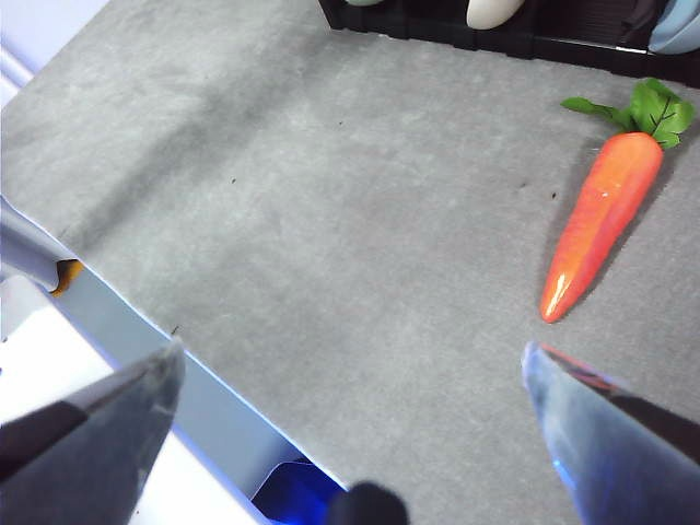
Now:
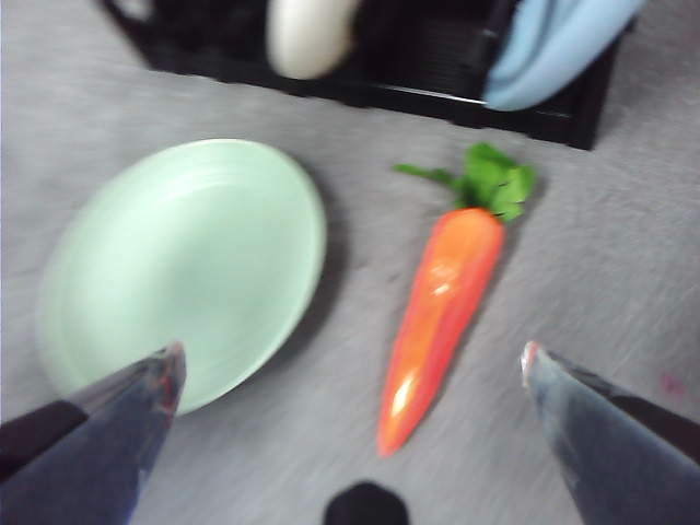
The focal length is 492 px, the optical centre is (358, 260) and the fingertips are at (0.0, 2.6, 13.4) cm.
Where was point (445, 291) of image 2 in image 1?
[608, 200]
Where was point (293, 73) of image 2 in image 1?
[473, 21]
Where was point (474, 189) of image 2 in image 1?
[638, 121]
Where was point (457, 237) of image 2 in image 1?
[623, 156]
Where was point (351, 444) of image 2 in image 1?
[514, 315]
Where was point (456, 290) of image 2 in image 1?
[618, 200]
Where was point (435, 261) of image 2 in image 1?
[602, 174]
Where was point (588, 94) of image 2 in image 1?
out of view
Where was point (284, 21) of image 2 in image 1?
out of view
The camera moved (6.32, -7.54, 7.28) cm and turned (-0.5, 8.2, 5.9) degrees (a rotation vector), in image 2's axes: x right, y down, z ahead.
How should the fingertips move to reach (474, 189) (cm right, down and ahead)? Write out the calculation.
Match in image 1: (638, 121)
Lens distortion: small
Corrected for the turn = (638, 121) rotated by (0.5, -8.2, -5.9) degrees = (537, 103)
Shift in y = 103 − 189 = -86 px
Pixels from centre = 103 − 260 = -157 px
Depth = (focal length × move down − pixels from centre × move ahead) ÷ shift = (492 × (-7.54) − (-157) × 7.28) ÷ (-86) = (-3709.68 − (-1142.96)) ÷ (-86) = -2566.72 ÷ (-86) = 29.8 cm
Right of the camera = (x − centre x) × depth ÷ focal length = (474 − 358) × 29.8 ÷ 492 = 7.0 cm
Down from the camera = (y − centre y) × depth ÷ focal length = (189 − 260) × 29.8 ÷ 492 = -4.3 cm
From the fingertips = (right, down, depth) − fingertips = (7.0, -4.3, 29.8) − (0.0, 2.6, 13.4) = (7.0, -6.9, 16.4) cm
Between the fingers? no
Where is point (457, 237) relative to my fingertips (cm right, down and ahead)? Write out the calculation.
Match in image 1: (623, 156)
Lens distortion: small
Corrected for the turn = (623, 156) rotated by (0.5, -8.2, -5.9) degrees = (527, 136)
Shift in y = 136 − 237 = -101 px
Pixels from centre = 136 − 260 = -124 px
Depth = (focal length × move down − pixels from centre × move ahead) ÷ shift = (492 × (-7.54) − (-124) × 7.28) ÷ (-101) = (-3709.68 − (-902.72)) ÷ (-101) = -2806.96 ÷ (-101) = 27.8 cm
Right of the camera = (x − centre x) × depth ÷ focal length = (457 − 358) × 27.8 ÷ 492 = 5.6 cm
Down from the camera = (y − centre y) × depth ÷ focal length = (237 − 260) × 27.8 ÷ 492 = -1.3 cm
From the fingertips = (right, down, depth) − fingertips = (5.6, -1.3, 27.8) − (0.0, 2.6, 13.4) = (5.6, -3.9, 14.4) cm
Between the fingers? no
